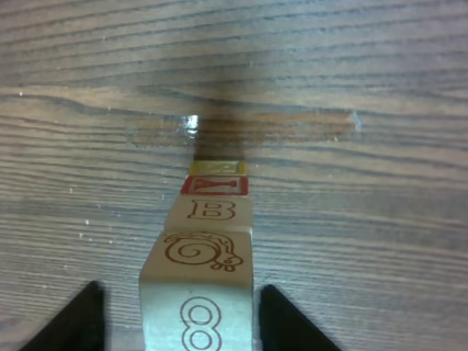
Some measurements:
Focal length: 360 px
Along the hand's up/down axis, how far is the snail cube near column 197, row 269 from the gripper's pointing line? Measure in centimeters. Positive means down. -0.8
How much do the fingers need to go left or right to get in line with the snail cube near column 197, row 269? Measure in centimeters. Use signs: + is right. 0.2
